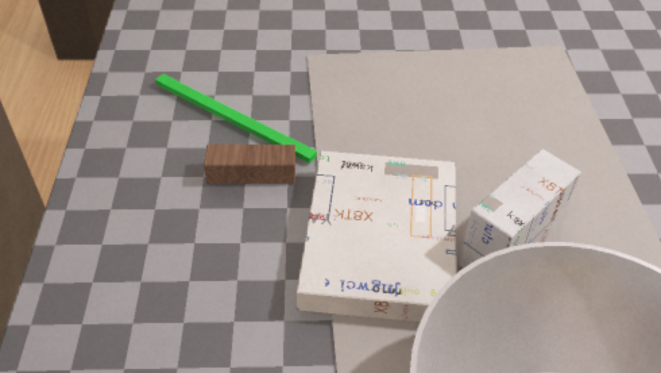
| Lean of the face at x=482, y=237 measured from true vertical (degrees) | 0 |
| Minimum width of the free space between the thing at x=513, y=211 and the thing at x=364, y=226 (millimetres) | 4 |
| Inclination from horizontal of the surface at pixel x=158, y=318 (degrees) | 0 |
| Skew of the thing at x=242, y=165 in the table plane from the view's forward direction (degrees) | 89 |
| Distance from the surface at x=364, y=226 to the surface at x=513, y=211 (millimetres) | 98 |
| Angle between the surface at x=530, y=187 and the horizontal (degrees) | 0 |
